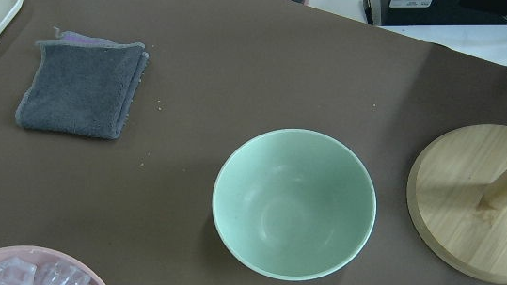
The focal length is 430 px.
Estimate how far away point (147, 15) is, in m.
0.533
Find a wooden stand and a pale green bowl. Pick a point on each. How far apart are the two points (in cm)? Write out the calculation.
Wooden stand: at (463, 190), depth ≈ 39.1 cm
Pale green bowl: at (293, 204), depth ≈ 40.9 cm
Gap across the image ≈ 15.0 cm
Depth gap = 40.9 - 39.1 = 1.8 cm
Total distance = sqrt(gap across the image^2 + depth gap^2) = sqrt(15.0^2 + 1.8^2) = 15.1 cm
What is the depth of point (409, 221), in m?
0.400
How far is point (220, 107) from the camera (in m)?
0.471
